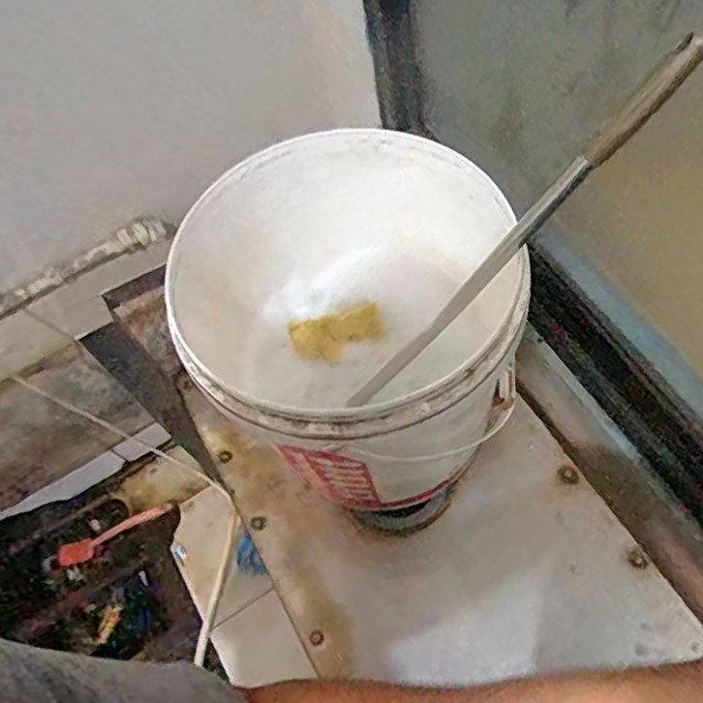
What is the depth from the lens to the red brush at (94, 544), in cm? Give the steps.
Edge pixels: (55, 557), (172, 508)
Physical size across the view ≈ 30.1 cm
Size in pixels = √((172 - 55)² + (557 - 508)²) = 127 px
Focal length ≈ 630 px
Distance from the camera = focal length × physical size / size in pixels = 630 × 30.1 / 127 = 149.3 cm
